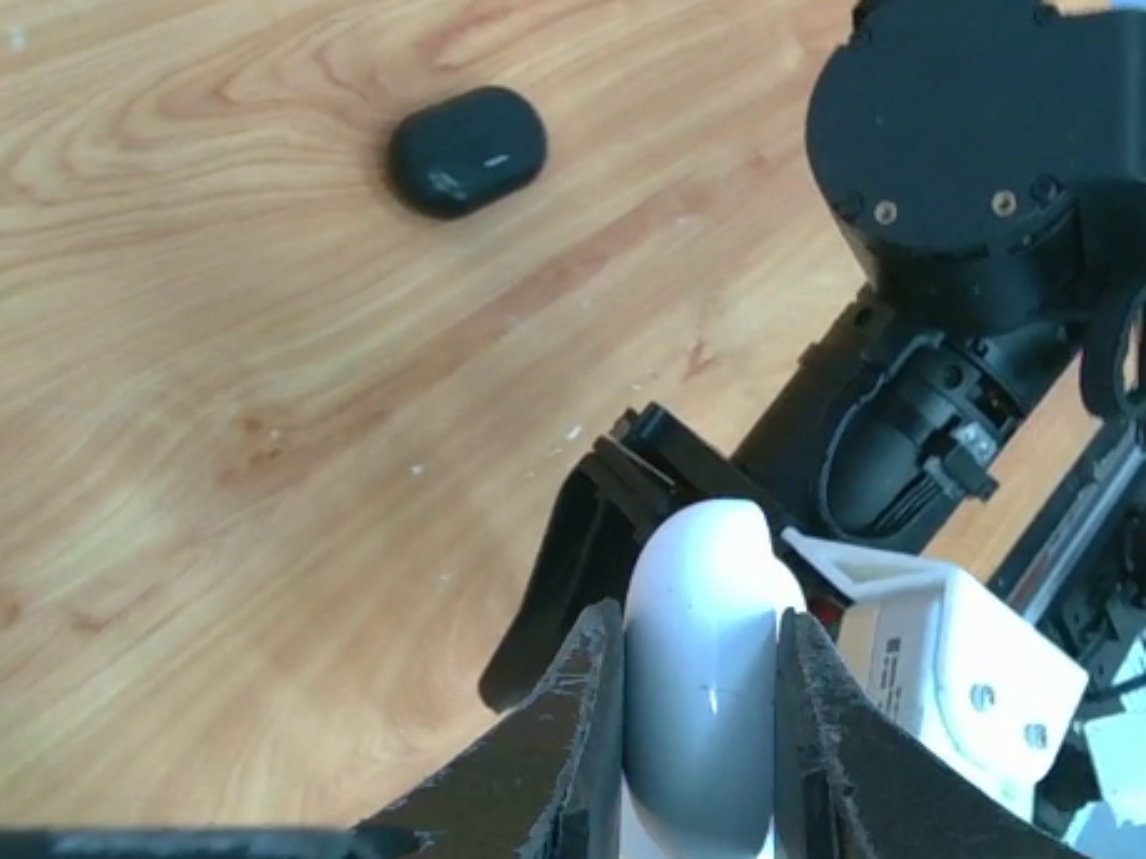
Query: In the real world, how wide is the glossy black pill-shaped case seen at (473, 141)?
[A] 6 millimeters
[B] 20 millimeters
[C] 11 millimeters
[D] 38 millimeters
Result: [D]
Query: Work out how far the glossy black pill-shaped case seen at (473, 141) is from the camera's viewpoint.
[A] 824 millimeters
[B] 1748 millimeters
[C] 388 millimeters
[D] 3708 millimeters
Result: [C]
